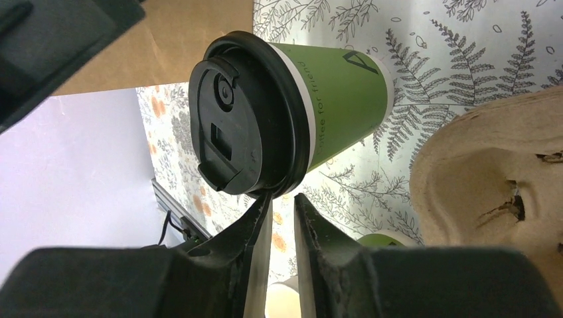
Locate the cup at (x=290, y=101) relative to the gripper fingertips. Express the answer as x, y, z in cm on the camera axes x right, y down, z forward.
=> (0.3, -4.4, -2.7)
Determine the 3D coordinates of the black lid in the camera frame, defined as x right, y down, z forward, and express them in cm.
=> (-1.6, -2.3, 12.4)
